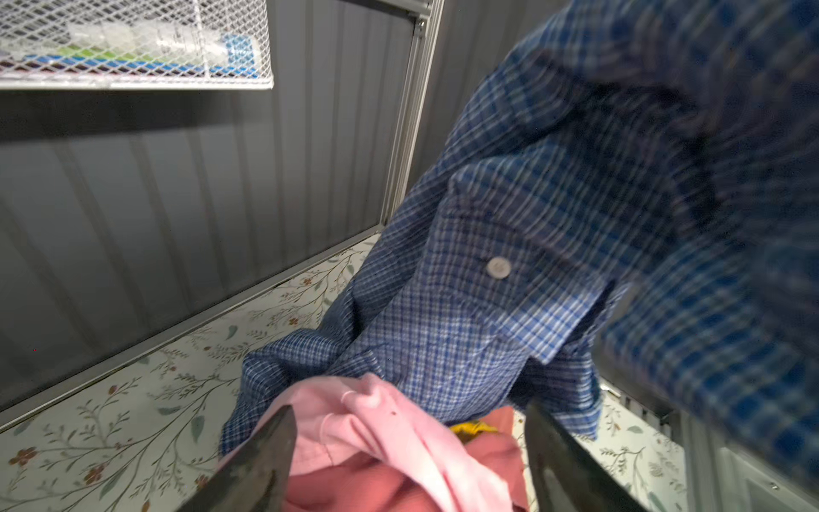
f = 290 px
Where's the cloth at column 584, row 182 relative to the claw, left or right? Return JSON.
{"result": "right"}
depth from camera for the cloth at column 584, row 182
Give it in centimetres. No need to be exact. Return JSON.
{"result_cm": 10}
